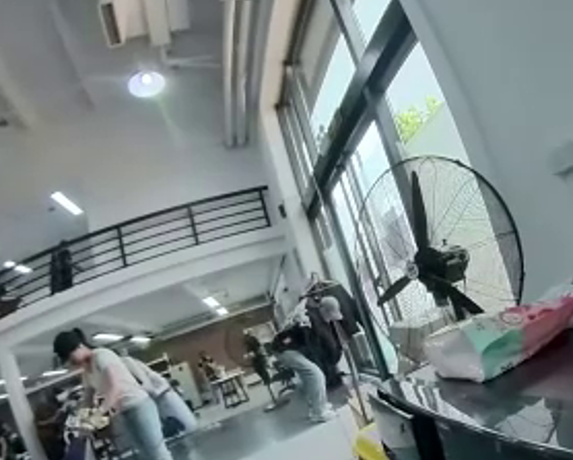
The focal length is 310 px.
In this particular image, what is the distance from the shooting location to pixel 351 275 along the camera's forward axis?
3.517 metres

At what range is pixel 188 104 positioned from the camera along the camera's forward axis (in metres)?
5.703

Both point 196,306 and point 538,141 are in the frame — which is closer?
point 538,141

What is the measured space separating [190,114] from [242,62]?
56.88 inches

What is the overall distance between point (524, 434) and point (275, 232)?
5.370 m

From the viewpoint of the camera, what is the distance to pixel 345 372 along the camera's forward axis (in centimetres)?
404.0

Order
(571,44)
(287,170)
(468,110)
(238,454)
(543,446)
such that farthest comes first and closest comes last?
(287,170), (238,454), (468,110), (571,44), (543,446)

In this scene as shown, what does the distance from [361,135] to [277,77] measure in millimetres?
2578

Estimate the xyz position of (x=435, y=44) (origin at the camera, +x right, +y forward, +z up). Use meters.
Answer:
(0.542, 1.178, 0.809)

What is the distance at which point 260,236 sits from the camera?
547.7 cm

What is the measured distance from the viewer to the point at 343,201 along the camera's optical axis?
136.36 inches

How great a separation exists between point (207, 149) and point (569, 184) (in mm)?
5621

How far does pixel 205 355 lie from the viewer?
5.265m

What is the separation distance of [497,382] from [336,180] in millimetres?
3337

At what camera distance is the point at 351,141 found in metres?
2.937

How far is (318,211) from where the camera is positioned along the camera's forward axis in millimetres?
4388

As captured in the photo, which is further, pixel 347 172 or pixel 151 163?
pixel 151 163

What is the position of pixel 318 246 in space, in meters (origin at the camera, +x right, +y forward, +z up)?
(0.447, 4.627, -0.230)

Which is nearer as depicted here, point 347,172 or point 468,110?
point 468,110

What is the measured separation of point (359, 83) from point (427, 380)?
2.465m

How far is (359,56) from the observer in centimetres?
246.2

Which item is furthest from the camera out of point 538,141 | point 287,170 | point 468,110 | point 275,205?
point 275,205

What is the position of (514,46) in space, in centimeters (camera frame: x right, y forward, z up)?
(65.5, 81.4, 65.2)
